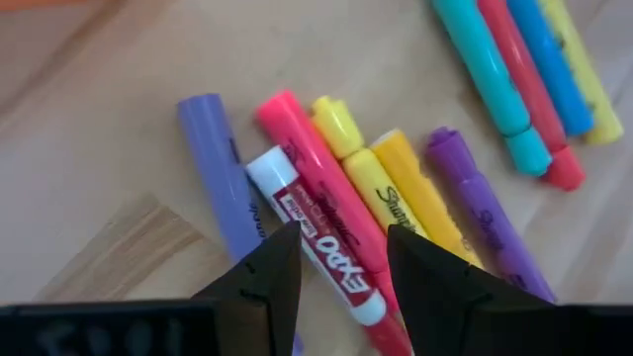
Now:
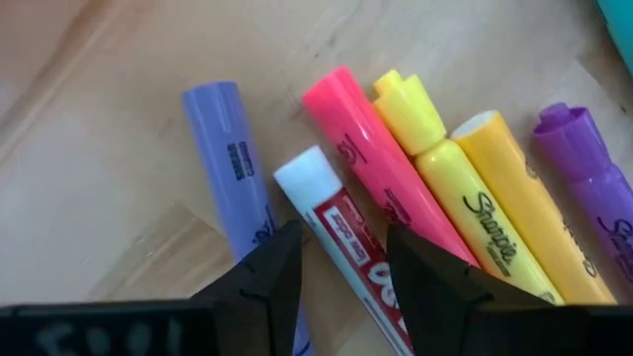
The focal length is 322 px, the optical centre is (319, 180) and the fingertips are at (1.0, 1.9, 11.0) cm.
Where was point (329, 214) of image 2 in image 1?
[285, 199]
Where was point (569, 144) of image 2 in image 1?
[451, 156]
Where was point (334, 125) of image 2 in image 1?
[282, 132]
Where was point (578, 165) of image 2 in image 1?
[456, 170]
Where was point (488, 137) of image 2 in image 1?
[394, 148]
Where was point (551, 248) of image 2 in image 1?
[440, 229]
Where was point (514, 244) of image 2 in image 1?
[414, 226]
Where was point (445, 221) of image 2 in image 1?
[363, 206]
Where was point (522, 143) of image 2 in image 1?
[417, 153]
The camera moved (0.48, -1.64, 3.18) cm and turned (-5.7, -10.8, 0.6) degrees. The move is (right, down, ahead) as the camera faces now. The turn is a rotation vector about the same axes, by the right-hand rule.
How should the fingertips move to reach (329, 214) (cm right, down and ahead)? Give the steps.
In image 1: (285, 199)
Lens distortion: small
Without the rotation = (285, 199) rotated by (5.7, 10.8, -0.6) degrees = (346, 167)
Shift in y = 167 - 214 = -47 px
Pixels from centre = 167 - 180 = -13 px
Depth = (focal length * move down - pixels from centre * move ahead) / shift = (322 * (-1.64) - (-13) * 3.18) / (-47) = (-528.08 - (-41.34)) / (-47) = -486.74 / (-47) = 10.4 cm
Right of the camera = (x - centre x) * depth / focal length = (329 - 319) * 10.4 / 322 = 0.3 cm
Down from the camera = (y - centre y) * depth / focal length = (214 - 180) * 10.4 / 322 = 1.1 cm
From the fingertips = (right, down, depth) - fingertips = (0.3, 1.1, 10.4) - (1.0, 1.9, 11.0) = (-0.7, -0.8, -0.6) cm
Would the fingertips close on that exact spot? yes
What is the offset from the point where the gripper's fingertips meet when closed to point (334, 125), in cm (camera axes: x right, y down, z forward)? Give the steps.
In image 1: (282, 132)
Lens distortion: small
Without the rotation = (282, 132) rotated by (5.7, 10.8, -0.6) degrees = (342, 99)
Shift in y = 99 - 125 = -26 px
Pixels from centre = 99 - 180 = -81 px
Depth = (focal length * move down - pixels from centre * move ahead) / shift = (322 * (-1.64) - (-81) * 3.18) / (-26) = (-528.08 - (-257.58)) / (-26) = -270.5 / (-26) = 10.4 cm
Right of the camera = (x - centre x) * depth / focal length = (334 - 319) * 10.4 / 322 = 0.5 cm
Down from the camera = (y - centre y) * depth / focal length = (125 - 180) * 10.4 / 322 = -1.8 cm
From the fingertips = (right, down, depth) - fingertips = (0.5, -1.8, 10.4) - (1.0, 1.9, 11.0) = (-0.5, -3.7, -0.6) cm
Would the fingertips close on that exact spot? no
